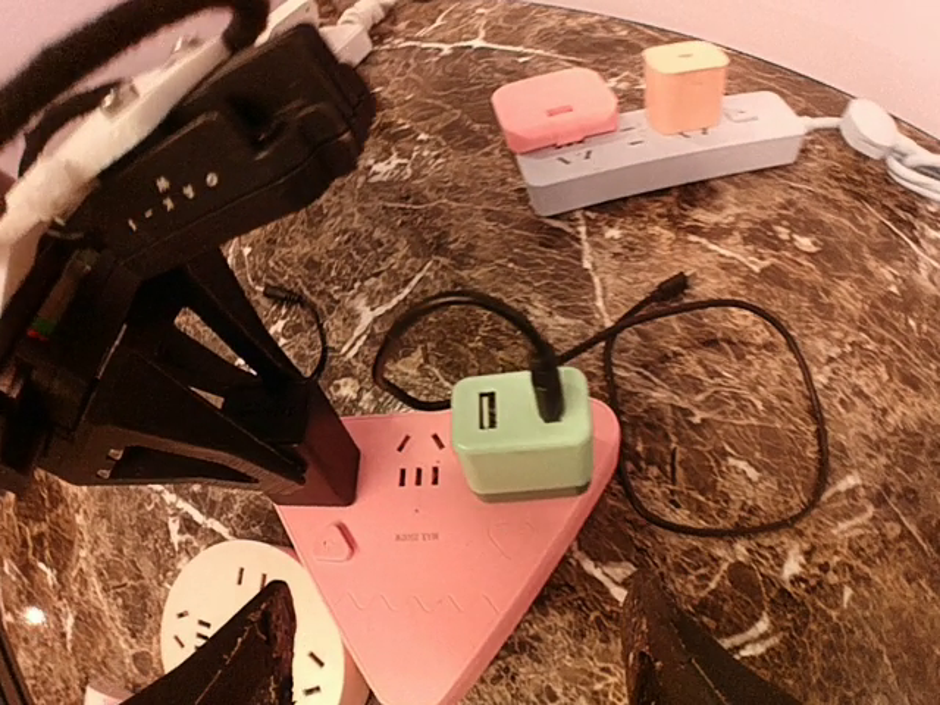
Hey, is the hand aimed at the green charger to within about 4 centimetres?
(A) No (B) Yes
Answer:
B
Give the along-axis distance from the fingertip plane to the green charger. Answer in centimetres. Roughly is fine.
Answer:
5 centimetres
